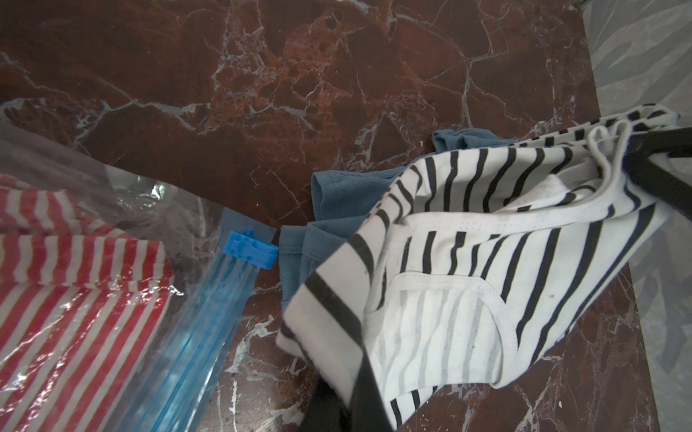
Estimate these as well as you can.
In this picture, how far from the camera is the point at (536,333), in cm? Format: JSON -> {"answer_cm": 13.7}
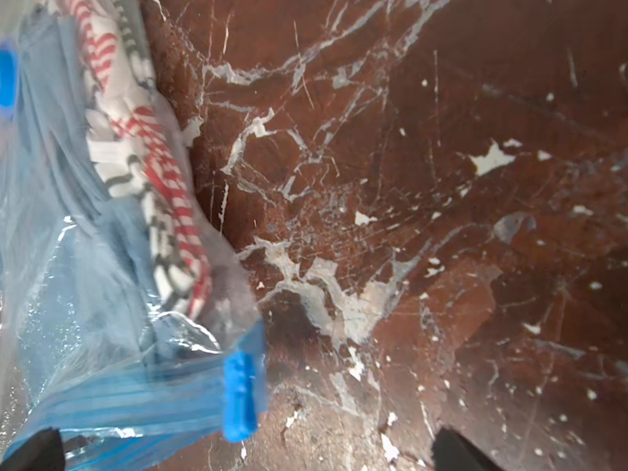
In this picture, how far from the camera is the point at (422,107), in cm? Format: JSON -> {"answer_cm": 16.1}
